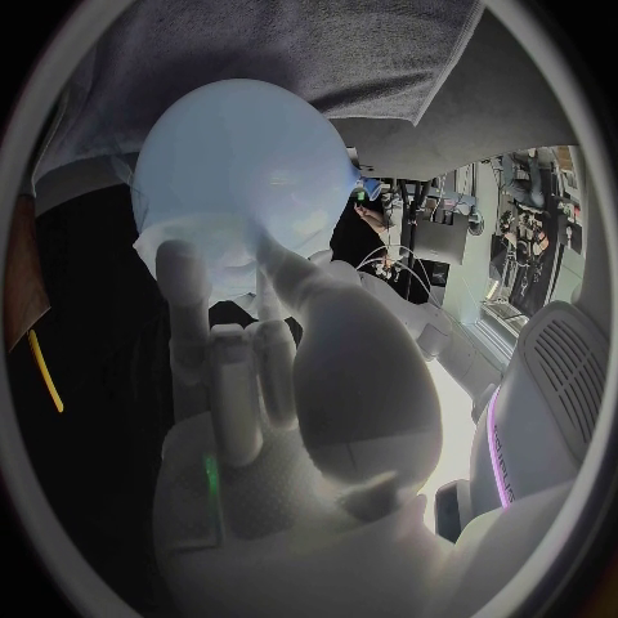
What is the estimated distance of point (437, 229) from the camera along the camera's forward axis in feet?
3.540

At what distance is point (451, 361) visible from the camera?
0.366m

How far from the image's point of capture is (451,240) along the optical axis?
1.048 metres

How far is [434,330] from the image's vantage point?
1.279ft

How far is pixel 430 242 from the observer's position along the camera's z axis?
112.6 centimetres

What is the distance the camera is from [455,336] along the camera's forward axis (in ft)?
1.209

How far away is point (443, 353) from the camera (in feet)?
1.241

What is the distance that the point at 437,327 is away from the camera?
388mm
